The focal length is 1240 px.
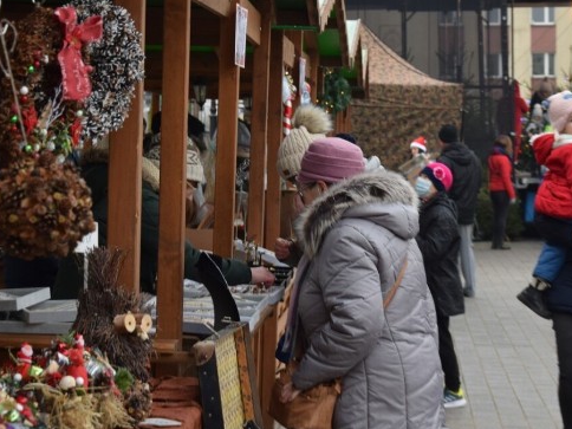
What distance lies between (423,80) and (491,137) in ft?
8.86

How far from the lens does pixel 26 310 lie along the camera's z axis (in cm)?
480

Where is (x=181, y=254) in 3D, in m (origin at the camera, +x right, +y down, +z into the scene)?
(-0.42, 0.16, 5.02)

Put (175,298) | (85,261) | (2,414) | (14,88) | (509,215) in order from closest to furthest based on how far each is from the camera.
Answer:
(2,414)
(14,88)
(85,261)
(175,298)
(509,215)

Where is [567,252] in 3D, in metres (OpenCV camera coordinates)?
(1.39, 0.19, 6.06)

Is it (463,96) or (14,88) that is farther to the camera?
(463,96)

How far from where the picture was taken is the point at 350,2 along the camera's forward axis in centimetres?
2413

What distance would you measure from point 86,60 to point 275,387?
1.47m

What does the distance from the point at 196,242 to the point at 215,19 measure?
154cm

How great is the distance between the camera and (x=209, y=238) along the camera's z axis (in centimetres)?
823

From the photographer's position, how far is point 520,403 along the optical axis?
8611 mm

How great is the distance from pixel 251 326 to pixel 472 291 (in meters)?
9.05

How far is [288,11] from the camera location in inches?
367

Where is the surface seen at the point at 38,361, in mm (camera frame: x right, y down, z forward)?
(-698, 413, 3550)

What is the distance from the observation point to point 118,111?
4191 millimetres

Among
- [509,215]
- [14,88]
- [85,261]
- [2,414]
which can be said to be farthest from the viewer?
[509,215]

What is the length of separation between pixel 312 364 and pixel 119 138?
42.7 inches

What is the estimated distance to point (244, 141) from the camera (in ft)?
40.0

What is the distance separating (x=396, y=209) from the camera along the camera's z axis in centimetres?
439

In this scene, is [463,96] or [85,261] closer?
[85,261]

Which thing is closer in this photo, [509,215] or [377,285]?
[377,285]

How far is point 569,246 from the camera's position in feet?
19.8

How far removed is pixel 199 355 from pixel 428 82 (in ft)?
56.3
